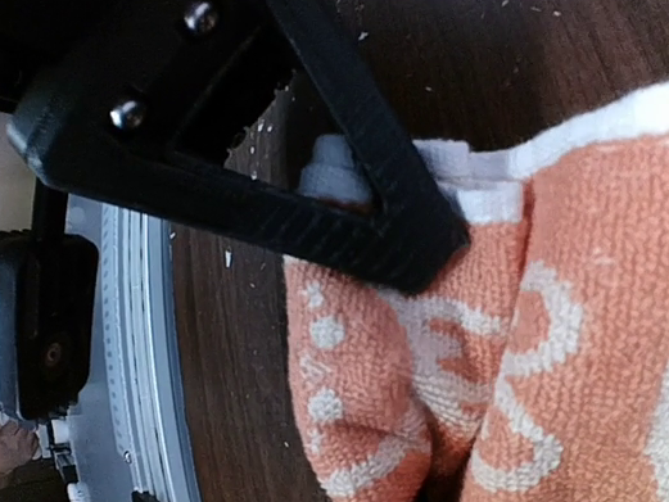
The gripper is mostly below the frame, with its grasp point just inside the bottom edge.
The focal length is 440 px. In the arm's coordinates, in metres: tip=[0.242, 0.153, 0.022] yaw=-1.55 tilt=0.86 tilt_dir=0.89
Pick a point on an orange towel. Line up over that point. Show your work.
Orange towel: at (583, 370)
Where the gripper would land: (421, 479)
Offset right in the image: about 0.046 m
Offset up in the image: about 0.034 m
Image right, in the arm's axes = (cos(yaw), sin(yaw)) = (cos(-1.55), sin(-1.55)) = (0.021, -1.000)
Image up, in the arm's axes = (-sin(yaw), cos(yaw)) = (1.000, 0.021)
Move = offset right * image right + offset up * image up = 0.046 * (0.021, -1.000) + 0.034 * (1.000, 0.021) = (0.035, -0.045) m
Goal = tip + move = (0.242, 0.153) + (0.035, -0.045) = (0.277, 0.108) m
Length of the move = sqrt(0.035^2 + (-0.045)^2) = 0.057 m
Lined up before the move (within 0.02 m)? 0.057 >= 0.02, so no
